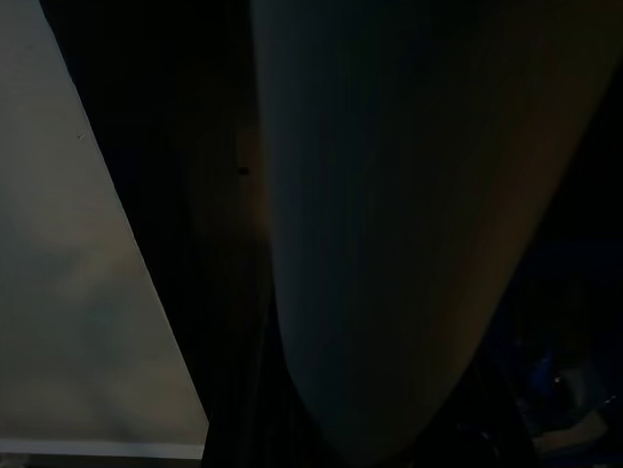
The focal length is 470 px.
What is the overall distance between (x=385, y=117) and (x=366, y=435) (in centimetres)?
4.7

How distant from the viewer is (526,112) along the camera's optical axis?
46 mm

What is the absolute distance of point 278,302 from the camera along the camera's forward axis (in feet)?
0.208

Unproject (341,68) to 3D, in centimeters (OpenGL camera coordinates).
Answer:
(0.3, 1.6, -4.3)

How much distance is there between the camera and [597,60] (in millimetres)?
43

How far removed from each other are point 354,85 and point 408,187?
12 millimetres

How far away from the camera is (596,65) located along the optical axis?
0.044 m

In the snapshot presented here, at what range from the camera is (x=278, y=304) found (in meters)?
0.063

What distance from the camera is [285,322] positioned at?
63 millimetres

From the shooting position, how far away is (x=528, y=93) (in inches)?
1.76

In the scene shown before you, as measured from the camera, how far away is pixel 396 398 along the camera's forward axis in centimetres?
6.3

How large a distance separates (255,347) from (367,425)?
0.068ft

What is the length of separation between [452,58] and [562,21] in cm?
1.0

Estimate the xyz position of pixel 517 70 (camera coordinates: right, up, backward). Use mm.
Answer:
(20, 16, -43)

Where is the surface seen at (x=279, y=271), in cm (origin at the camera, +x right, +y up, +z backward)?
(-0.4, -0.5, -6.1)

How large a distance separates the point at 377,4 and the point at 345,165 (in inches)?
0.62

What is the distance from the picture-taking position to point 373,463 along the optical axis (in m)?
0.073
